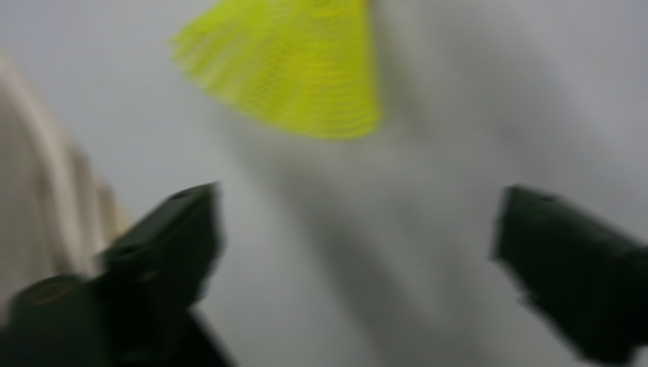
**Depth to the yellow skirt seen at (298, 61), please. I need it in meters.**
0.13 m.

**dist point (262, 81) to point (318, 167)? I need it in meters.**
0.04 m.

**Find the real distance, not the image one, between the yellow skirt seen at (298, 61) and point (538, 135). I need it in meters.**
0.10 m.

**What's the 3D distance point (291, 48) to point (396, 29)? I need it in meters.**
0.04 m.

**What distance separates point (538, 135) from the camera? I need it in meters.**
0.13 m.

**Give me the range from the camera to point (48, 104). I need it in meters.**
0.15 m.

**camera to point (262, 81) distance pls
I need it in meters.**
0.13 m.

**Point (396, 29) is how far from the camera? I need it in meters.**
0.13 m.

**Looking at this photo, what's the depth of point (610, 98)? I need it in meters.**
0.13 m.

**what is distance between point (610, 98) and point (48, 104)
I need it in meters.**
0.24 m.

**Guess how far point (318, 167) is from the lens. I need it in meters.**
0.14 m.

